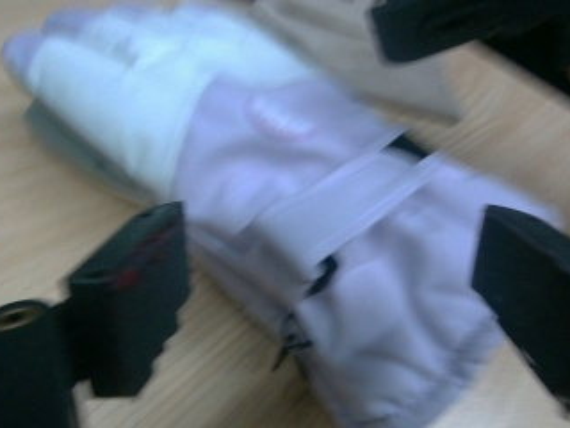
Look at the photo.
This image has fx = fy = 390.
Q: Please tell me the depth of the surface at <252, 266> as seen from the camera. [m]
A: It's 0.141m away.
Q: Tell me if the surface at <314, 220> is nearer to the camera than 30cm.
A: yes
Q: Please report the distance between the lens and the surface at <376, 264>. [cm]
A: Approximately 13.6cm.
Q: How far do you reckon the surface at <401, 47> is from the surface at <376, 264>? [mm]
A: Somewhere around 83mm.
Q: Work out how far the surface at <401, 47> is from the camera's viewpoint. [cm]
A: 14.6cm, roughly.
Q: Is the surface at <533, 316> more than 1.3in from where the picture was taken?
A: yes
